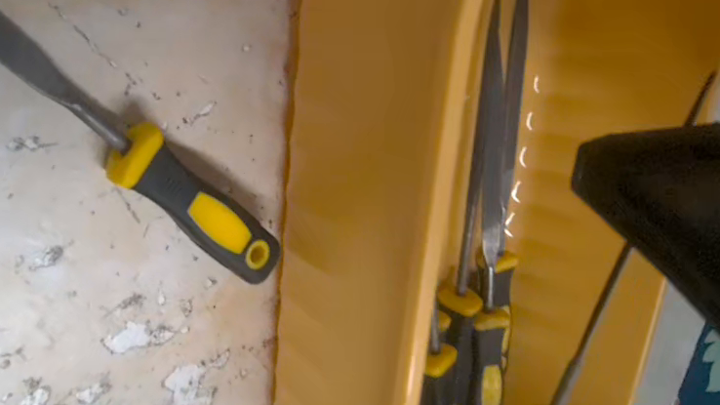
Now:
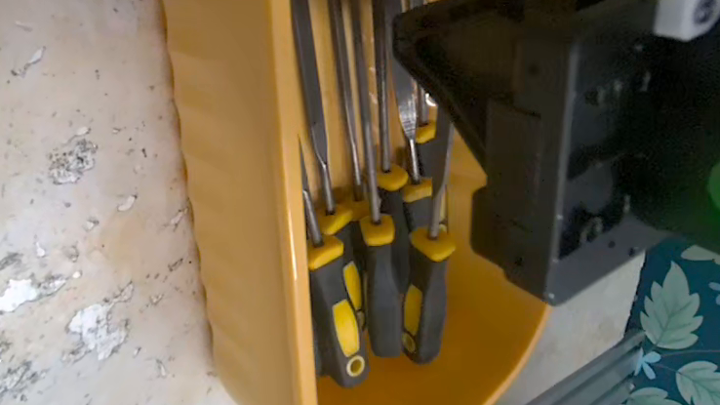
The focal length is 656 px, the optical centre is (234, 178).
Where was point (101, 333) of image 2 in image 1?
[191, 395]
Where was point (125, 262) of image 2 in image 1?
[228, 328]
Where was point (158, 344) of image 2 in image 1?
out of view
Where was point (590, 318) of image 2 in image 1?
out of view
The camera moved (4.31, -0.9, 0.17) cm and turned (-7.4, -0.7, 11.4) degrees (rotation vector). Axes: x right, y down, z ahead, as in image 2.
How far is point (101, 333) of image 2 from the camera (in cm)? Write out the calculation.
In image 1: (191, 395)
Lens distortion: small, but non-square pixels can throw off triangulation
Depth: about 21.8 cm
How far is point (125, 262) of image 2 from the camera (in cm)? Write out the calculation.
In image 1: (228, 328)
Lens distortion: small, but non-square pixels can throw off triangulation
Depth: about 21.6 cm
